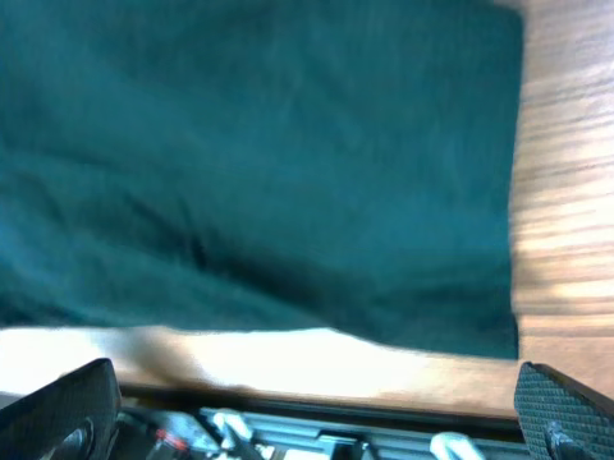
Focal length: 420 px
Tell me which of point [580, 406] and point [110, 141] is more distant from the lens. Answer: point [110, 141]
